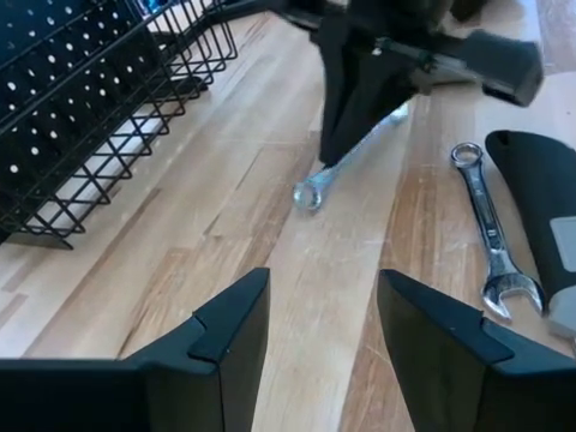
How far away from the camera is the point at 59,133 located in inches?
14.79

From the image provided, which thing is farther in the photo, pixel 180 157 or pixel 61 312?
pixel 180 157

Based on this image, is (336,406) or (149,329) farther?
(149,329)

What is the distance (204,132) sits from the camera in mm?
399

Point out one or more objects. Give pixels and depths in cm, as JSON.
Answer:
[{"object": "wrench", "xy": [490, 228], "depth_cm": 20.3}]

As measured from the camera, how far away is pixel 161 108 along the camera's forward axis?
18.69 inches

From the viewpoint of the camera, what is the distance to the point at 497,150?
0.217 m

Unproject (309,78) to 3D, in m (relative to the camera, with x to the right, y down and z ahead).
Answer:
(0.022, -0.145, 0.410)

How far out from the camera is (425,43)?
0.676ft

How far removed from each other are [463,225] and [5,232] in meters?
0.367

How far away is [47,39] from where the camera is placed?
0.368 meters

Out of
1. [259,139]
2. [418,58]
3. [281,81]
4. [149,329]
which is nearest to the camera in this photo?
[418,58]

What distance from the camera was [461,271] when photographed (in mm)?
192

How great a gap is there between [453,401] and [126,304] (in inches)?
9.21

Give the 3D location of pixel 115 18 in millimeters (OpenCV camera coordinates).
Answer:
(-193, -221, 433)

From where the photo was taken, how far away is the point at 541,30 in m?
0.330

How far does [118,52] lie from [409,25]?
352 millimetres
